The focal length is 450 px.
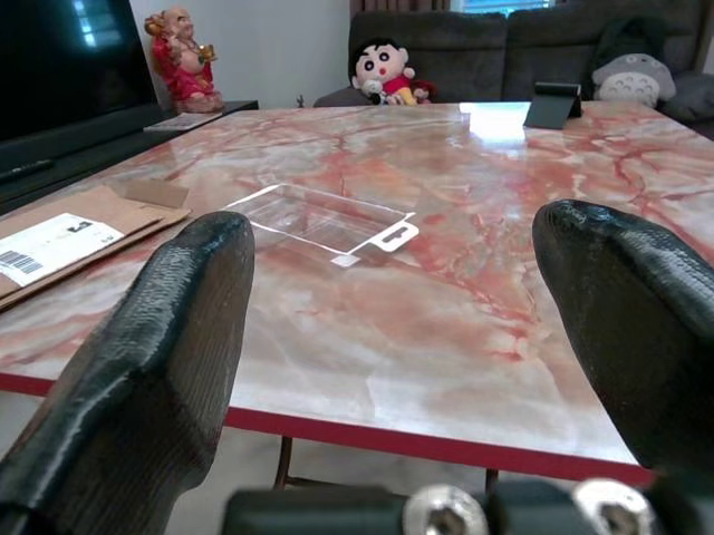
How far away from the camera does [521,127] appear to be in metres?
0.788

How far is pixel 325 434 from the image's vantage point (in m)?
0.243

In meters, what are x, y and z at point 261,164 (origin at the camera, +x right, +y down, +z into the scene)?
(-0.146, -0.153, 0.713)

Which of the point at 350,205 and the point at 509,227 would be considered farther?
the point at 350,205

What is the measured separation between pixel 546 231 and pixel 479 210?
403mm

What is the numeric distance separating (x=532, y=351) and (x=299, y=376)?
148 mm

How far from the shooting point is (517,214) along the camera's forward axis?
0.460 m

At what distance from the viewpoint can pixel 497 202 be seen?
1.630 ft

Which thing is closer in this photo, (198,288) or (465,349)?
(198,288)

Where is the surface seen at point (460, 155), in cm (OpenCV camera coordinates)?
(16.1, -15.8, 66.9)

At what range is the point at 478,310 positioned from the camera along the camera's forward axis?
1.057 ft

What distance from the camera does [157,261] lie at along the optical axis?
0.069 m

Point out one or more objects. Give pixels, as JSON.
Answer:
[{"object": "clear package", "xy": [324, 215]}]

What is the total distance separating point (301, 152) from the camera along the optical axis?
0.753 metres

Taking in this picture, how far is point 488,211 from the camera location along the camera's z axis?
47.8 centimetres

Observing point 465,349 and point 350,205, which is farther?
point 350,205

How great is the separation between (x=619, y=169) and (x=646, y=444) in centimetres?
57.3

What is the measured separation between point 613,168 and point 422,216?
0.888 ft
